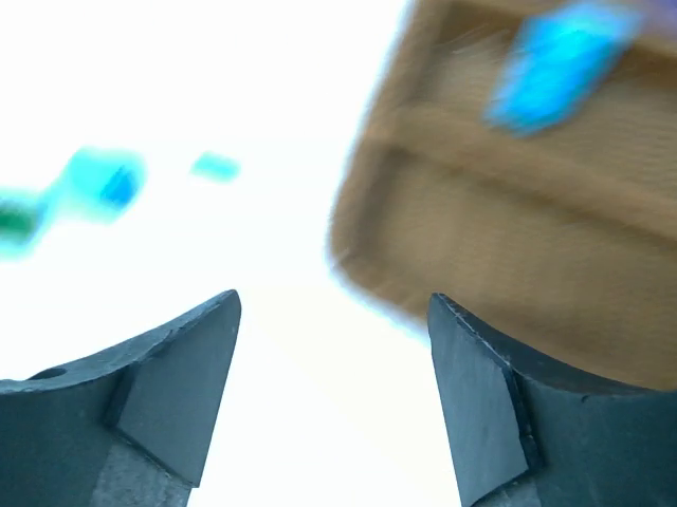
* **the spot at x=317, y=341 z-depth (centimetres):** 30
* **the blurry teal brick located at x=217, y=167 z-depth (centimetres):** 31
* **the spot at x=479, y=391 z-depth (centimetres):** 9
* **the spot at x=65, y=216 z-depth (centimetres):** 34
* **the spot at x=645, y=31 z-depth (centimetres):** 24
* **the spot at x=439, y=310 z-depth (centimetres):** 13
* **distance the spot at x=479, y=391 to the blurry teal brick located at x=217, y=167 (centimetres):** 27
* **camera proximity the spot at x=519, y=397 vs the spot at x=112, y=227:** spot at x=519, y=397
